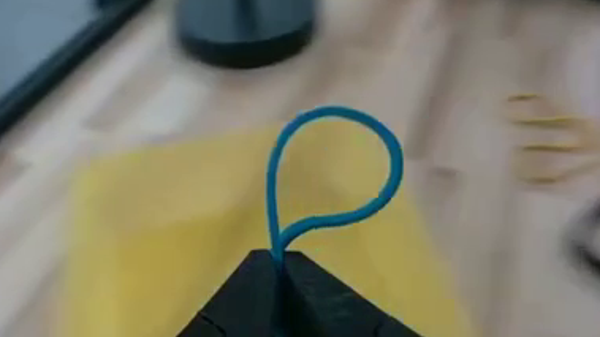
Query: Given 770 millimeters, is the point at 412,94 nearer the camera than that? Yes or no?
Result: Yes.
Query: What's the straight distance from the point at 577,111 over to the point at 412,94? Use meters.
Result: Around 0.124 meters, point to point.
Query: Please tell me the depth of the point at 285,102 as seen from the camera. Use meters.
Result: About 0.445 meters.
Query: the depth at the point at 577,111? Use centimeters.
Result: Somewhere near 43.2 centimeters.
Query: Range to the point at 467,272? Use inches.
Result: It's 12.9 inches away.
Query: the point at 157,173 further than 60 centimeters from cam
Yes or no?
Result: No.
